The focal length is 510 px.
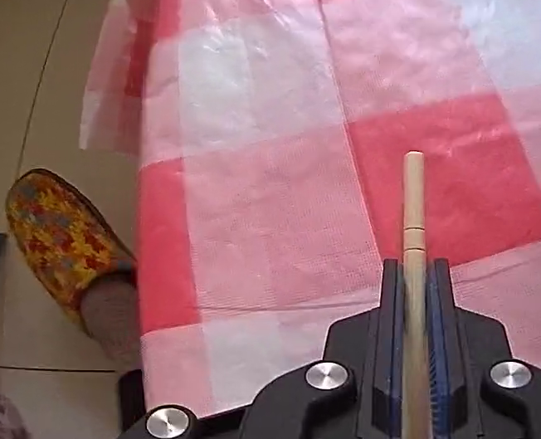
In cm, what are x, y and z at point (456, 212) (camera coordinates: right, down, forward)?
(5.6, -0.1, 14.9)

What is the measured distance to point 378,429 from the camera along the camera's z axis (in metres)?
0.075

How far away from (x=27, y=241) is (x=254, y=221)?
1.486 ft

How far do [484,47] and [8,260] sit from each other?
741 millimetres

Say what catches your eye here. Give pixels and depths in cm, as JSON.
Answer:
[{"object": "red-and-white checked tablecloth", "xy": [278, 138], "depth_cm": 17.1}, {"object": "pale wooden chopstick", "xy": [415, 212], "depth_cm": 12.9}]

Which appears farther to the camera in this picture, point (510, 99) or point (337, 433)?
point (510, 99)

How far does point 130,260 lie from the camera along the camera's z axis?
1.804 ft

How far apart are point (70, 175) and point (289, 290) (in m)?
0.676

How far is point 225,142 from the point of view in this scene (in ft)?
0.572

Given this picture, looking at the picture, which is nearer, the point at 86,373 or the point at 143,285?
the point at 143,285

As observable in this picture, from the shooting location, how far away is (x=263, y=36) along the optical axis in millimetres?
190

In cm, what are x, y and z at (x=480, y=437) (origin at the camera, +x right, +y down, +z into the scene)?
(3.0, 3.5, 6.9)

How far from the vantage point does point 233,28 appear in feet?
0.638

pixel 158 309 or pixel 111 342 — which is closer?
pixel 158 309

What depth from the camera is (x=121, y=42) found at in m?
0.316

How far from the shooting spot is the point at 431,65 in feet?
0.561

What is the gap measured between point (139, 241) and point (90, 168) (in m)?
0.622

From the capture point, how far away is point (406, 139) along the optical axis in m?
0.162
